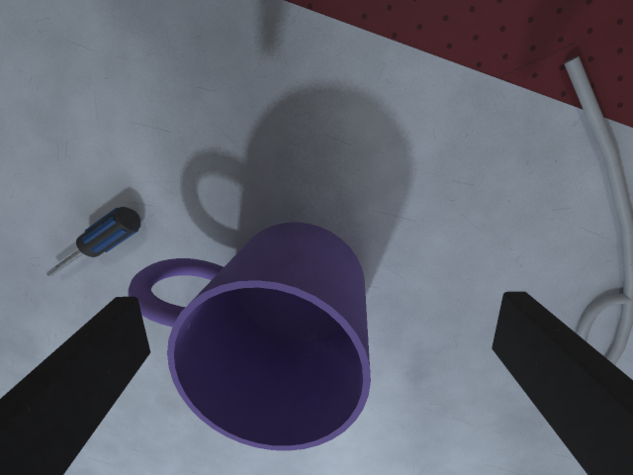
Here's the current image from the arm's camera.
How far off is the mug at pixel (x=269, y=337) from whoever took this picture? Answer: Estimated at 21.5 cm.
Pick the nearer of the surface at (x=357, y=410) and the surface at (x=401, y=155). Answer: The nearer one is the surface at (x=357, y=410).
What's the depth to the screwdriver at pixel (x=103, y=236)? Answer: 19.4 cm or so.
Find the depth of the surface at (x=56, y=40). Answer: It's about 17.8 cm away.
